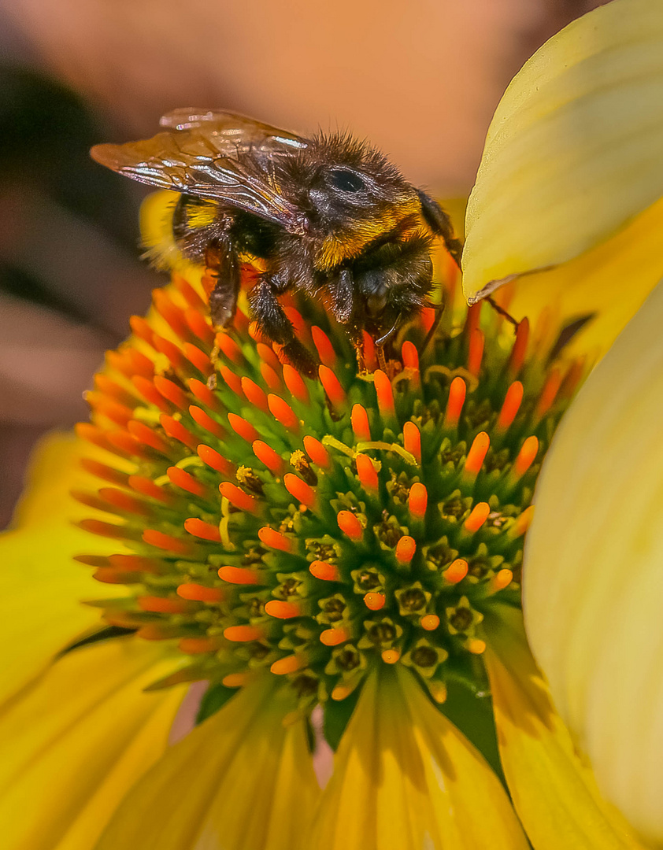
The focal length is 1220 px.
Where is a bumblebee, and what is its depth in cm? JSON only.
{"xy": [292, 221], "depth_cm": 6.9}
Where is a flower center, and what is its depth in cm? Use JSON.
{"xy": [317, 492], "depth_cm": 7.0}
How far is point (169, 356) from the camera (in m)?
0.08
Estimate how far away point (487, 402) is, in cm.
7.3
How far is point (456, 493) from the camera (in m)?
0.07
